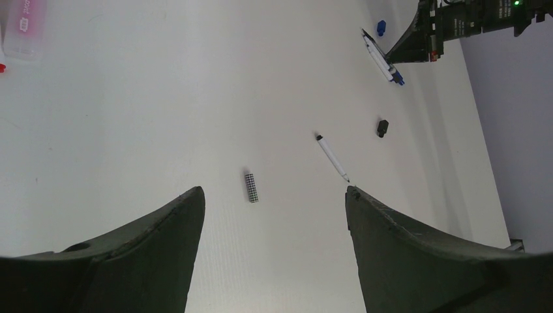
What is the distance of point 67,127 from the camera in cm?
25.6

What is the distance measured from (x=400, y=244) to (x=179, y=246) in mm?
80

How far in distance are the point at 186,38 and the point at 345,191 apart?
0.30 m

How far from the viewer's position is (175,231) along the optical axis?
0.343ft

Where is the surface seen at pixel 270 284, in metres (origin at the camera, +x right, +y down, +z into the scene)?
(-0.008, 0.152, 0.334)

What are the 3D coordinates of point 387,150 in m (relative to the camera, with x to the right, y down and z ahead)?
(0.199, -0.013, 0.505)

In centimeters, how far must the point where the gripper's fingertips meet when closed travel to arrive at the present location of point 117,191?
19.4

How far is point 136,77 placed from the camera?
0.975 feet

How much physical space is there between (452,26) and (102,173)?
53.8 centimetres

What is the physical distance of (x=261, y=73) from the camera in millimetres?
387

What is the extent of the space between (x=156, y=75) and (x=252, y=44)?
0.473 feet

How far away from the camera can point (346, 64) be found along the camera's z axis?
49.1 cm

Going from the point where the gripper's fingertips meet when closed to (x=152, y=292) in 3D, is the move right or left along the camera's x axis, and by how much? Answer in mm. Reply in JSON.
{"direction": "left", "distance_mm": 37}

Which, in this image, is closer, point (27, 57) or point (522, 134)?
point (27, 57)

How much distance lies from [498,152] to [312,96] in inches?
25.68

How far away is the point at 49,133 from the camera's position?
0.25 m

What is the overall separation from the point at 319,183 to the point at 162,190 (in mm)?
213

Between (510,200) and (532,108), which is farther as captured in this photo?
(510,200)

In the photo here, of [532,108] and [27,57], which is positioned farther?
[532,108]

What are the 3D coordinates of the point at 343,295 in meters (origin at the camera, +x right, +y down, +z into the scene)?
(0.092, 0.192, 0.389)

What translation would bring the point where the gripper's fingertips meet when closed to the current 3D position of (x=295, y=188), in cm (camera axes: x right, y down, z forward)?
(2.6, 2.4, 23.0)

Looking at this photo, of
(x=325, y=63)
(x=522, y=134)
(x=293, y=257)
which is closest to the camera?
(x=293, y=257)

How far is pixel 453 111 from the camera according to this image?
678 millimetres

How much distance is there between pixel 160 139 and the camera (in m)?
0.30

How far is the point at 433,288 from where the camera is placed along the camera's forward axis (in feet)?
0.21

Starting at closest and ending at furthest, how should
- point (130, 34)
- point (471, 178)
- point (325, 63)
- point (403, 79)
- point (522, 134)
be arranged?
1. point (130, 34)
2. point (325, 63)
3. point (403, 79)
4. point (471, 178)
5. point (522, 134)

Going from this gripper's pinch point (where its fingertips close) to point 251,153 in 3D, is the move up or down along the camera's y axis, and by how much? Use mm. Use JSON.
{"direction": "up", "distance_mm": 23}
